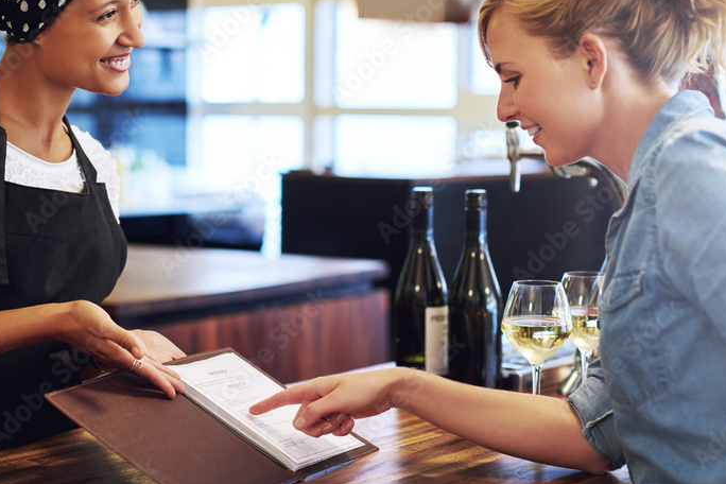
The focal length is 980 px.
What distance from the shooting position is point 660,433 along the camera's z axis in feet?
3.59

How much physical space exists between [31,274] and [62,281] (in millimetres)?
66

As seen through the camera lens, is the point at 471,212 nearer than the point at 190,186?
Yes

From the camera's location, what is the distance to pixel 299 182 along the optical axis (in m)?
3.51

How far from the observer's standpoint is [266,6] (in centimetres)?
711

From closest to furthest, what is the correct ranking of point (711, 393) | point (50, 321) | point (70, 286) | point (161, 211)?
1. point (711, 393)
2. point (50, 321)
3. point (70, 286)
4. point (161, 211)

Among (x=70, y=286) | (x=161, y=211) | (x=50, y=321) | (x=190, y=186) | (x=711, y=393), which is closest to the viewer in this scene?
(x=711, y=393)

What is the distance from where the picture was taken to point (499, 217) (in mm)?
3243

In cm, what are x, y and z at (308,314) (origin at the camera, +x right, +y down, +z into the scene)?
(-17, 22, 300)

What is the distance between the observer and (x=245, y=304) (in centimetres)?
281

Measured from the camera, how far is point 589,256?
3614mm

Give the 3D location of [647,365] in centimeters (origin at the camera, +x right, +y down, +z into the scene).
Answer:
(31, 13, 108)

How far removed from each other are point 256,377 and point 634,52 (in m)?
0.67

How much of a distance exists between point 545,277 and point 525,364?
5.28 ft

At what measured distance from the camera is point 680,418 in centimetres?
106

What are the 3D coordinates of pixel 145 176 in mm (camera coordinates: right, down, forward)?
(-1340, -403, 6000)

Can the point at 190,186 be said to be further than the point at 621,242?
Yes

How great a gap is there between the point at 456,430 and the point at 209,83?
659cm

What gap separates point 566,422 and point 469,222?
0.49 meters

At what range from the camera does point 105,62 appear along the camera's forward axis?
1.52m

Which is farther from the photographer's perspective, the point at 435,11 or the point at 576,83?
the point at 435,11

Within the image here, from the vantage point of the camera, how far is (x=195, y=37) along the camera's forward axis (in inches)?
296

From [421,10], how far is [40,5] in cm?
187
